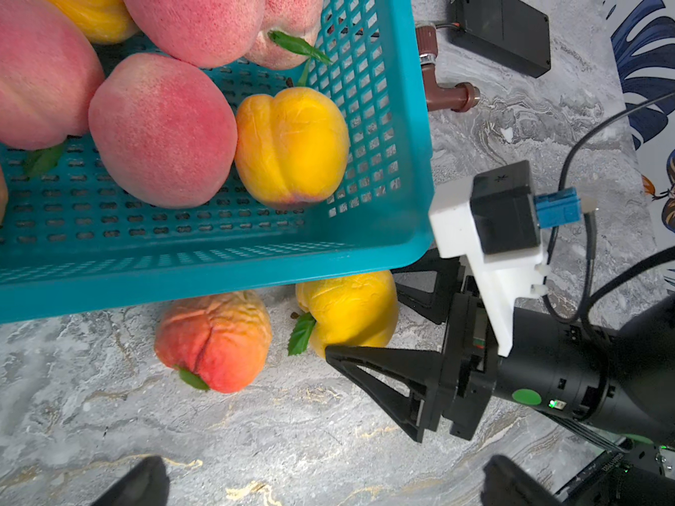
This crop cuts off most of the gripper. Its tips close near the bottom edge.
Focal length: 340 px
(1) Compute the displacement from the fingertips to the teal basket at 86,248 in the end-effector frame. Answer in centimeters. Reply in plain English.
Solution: 15.9 cm to the left, 0.9 cm up and 14.6 cm forward, relative to the hand.
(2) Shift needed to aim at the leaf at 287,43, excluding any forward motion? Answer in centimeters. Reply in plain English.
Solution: 2.9 cm to the left and 12.3 cm up, then it's aligned.
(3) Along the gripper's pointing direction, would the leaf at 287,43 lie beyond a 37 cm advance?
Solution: nope
